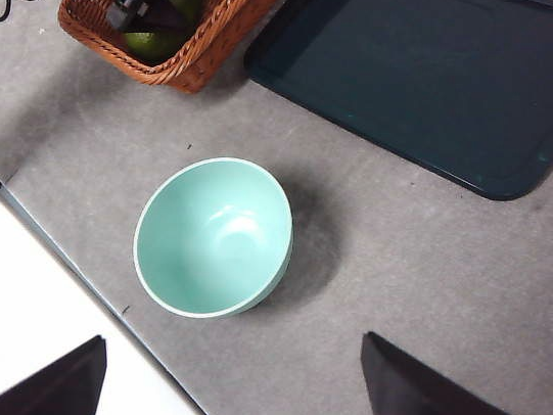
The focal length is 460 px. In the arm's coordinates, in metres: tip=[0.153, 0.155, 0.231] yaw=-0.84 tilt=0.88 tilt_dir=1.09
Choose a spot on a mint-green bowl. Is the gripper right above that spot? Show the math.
Mint-green bowl: at (214, 237)
Where the gripper would land: (357, 413)
Gap right in the picture: about -0.100 m
Gap up in the picture: about 0.137 m
Picture right, in the arm's axes = (cos(yaw), sin(yaw)) = (cos(-0.84), sin(-0.84)) = (0.667, -0.745)
Picture up, in the arm's axes = (-sin(yaw), cos(yaw)) = (0.745, 0.667)
Move = gap right * picture right + gap up * picture up = -0.100 * (0.667, -0.745) + 0.137 * (0.745, 0.667) = (0.035, 0.166) m
Goal = tip + move = (0.153, 0.155) + (0.035, 0.166) = (0.188, 0.321) m
Length of the move = sqrt(0.035^2 + 0.166^2) = 0.170 m
Lined up (within 0.02 m)? 0.170 >= 0.02, so no
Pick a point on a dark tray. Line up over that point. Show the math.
Dark tray: at (430, 77)
Where the gripper would land: (357, 413)
Gap right in the picture: about 0.083 m
Gap up in the picture: about 0.245 m
Picture right, in the arm's axes = (cos(yaw), sin(yaw)) = (cos(-0.84), sin(-0.84)) = (0.667, -0.745)
Picture up, in the arm's axes = (-sin(yaw), cos(yaw)) = (0.745, 0.667)
Move = gap right * picture right + gap up * picture up = 0.083 * (0.667, -0.745) + 0.245 * (0.745, 0.667) = (0.238, 0.102) m
Goal = tip + move = (0.153, 0.155) + (0.238, 0.102) = (0.391, 0.257) m
Length of the move = sqrt(0.238^2 + 0.102^2) = 0.259 m
Lined up before moving (within 0.02 m)? 0.259 >= 0.02, so no
